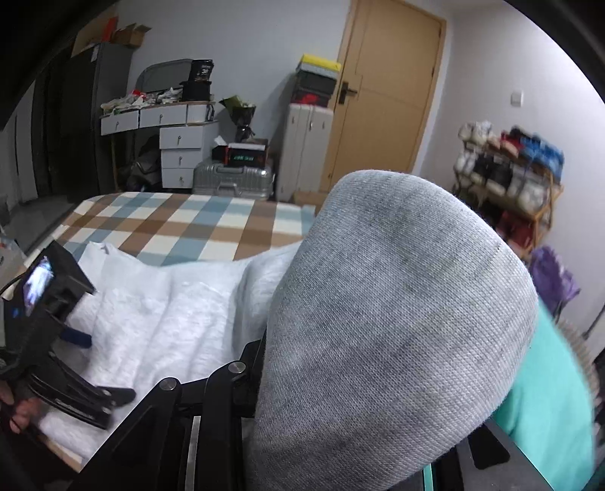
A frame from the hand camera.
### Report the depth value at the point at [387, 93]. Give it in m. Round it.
~1.4 meters

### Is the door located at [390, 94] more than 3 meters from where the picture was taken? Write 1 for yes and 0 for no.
0

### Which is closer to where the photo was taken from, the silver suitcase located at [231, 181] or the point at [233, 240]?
the point at [233, 240]

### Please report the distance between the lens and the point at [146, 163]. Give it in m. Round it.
~1.2 meters

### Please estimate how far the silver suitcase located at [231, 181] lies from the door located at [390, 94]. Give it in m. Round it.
~1.4 meters

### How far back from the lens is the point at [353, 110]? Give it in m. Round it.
~1.5 meters

